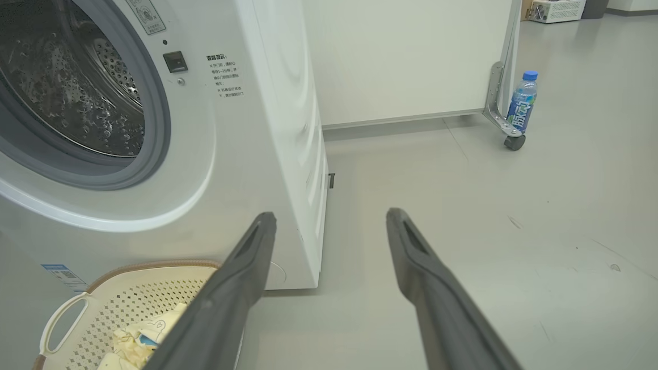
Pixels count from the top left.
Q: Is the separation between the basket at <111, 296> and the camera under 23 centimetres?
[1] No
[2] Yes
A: 1
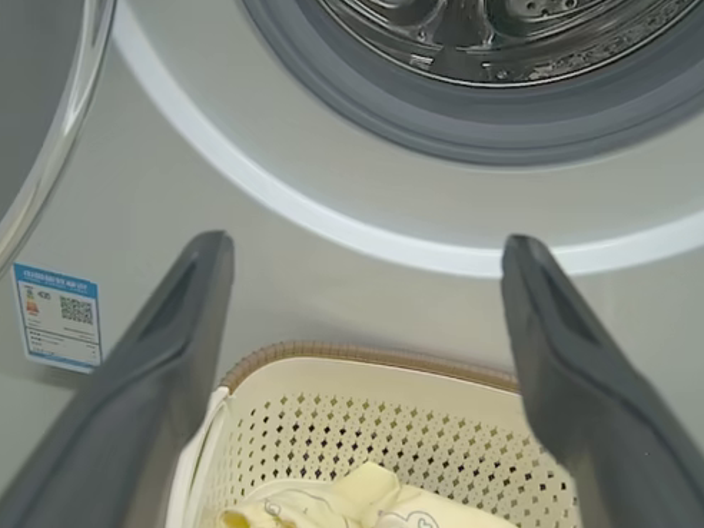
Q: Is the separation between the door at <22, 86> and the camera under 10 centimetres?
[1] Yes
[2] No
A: 2
